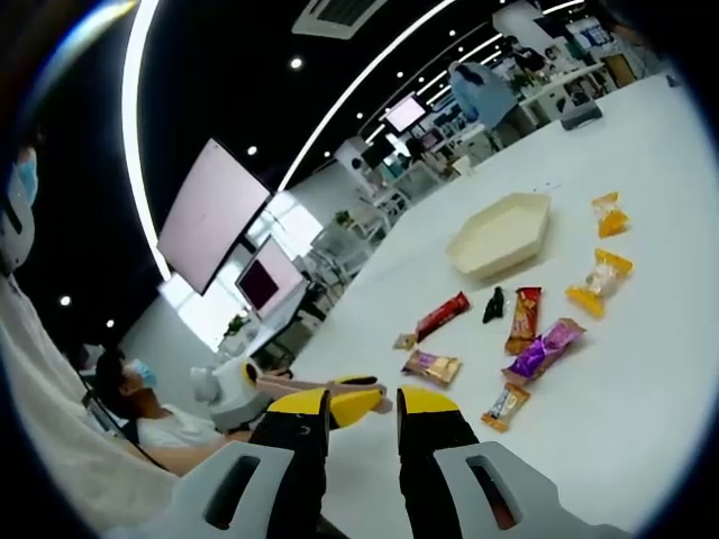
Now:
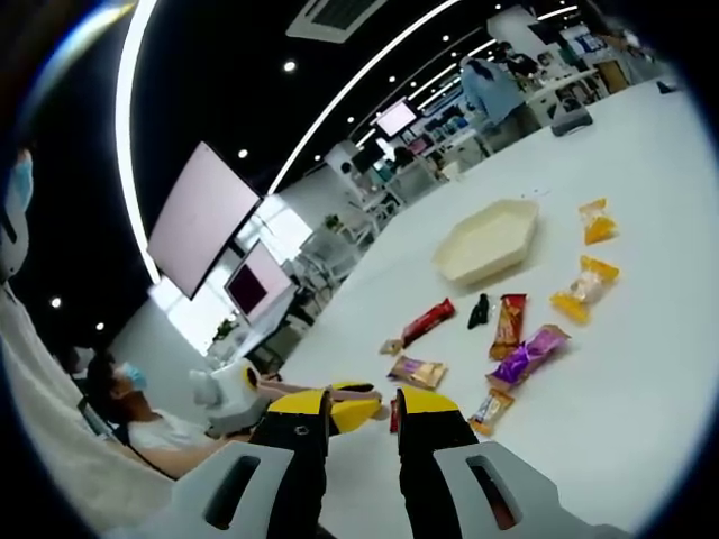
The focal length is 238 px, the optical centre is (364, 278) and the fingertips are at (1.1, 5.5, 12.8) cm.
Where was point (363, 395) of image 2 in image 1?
[365, 388]
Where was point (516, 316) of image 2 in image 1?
[531, 309]
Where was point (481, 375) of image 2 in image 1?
[497, 370]
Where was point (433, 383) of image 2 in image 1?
[447, 378]
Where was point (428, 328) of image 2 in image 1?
[442, 322]
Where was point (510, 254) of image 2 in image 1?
[524, 247]
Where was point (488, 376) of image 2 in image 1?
[504, 371]
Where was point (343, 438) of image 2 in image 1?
[344, 432]
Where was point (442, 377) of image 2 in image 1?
[456, 372]
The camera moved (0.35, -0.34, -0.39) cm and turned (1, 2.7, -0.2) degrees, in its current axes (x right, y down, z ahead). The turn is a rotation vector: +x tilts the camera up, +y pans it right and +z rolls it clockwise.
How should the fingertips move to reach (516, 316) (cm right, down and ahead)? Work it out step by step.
Same point in image 1: (531, 309)
Lens distortion: too large to triangulate
Depth ≈ 21.3 cm
Right of the camera ≈ 16.1 cm
Down from the camera ≈ 4.0 cm
From the fingertips = (right, down, depth) − fingertips = (16.1, 4.0, 21.3) − (1.1, 5.5, 12.8) = (15.0, -1.5, 8.5) cm
If I closed now, would that point be between the fingertips? no
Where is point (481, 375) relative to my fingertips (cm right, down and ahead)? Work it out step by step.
Same point in image 1: (497, 370)
Lens distortion: too large to triangulate
Depth ≈ 20.7 cm
Right of the camera ≈ 11.9 cm
Down from the camera ≈ 9.9 cm
From the fingertips = (right, down, depth) − fingertips = (11.9, 9.9, 20.7) − (1.1, 5.5, 12.8) = (10.8, 4.4, 7.9) cm
If I closed now, would that point be between the fingertips? no
